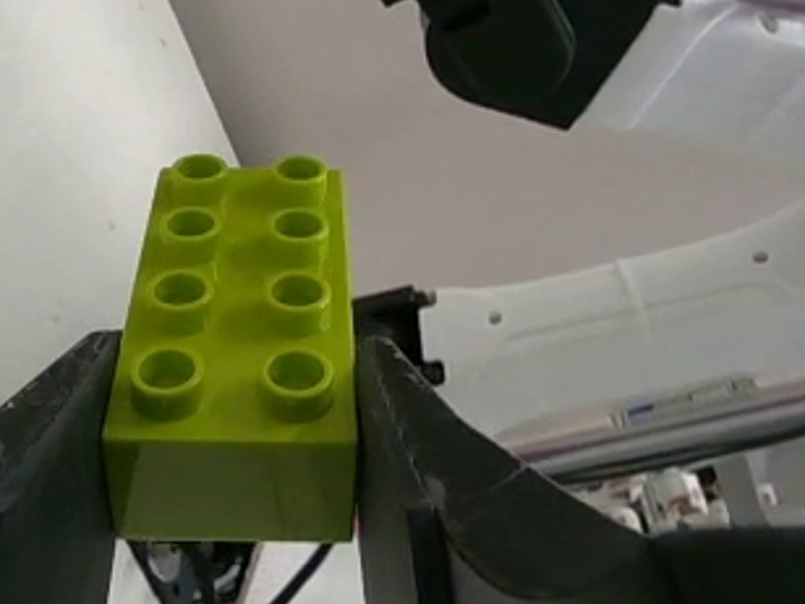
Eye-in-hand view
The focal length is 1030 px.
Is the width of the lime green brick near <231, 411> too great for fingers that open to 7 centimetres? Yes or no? No.
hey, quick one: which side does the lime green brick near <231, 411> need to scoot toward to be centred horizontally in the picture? Right.
